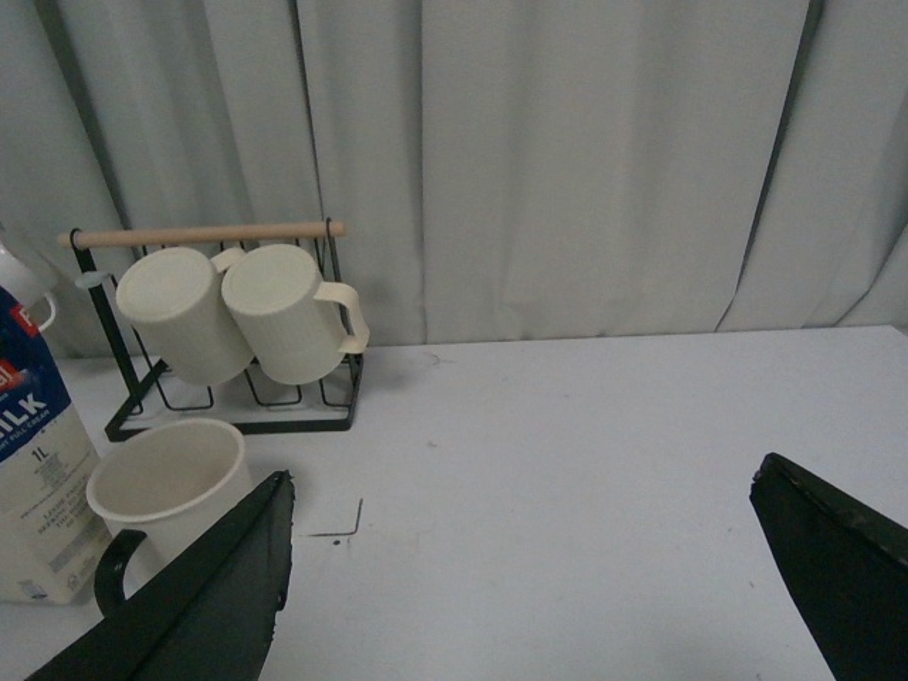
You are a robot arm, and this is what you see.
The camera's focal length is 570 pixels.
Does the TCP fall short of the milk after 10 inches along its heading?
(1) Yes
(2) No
2
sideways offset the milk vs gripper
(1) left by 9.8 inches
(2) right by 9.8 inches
1
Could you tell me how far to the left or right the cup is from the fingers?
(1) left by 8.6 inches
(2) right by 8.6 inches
1
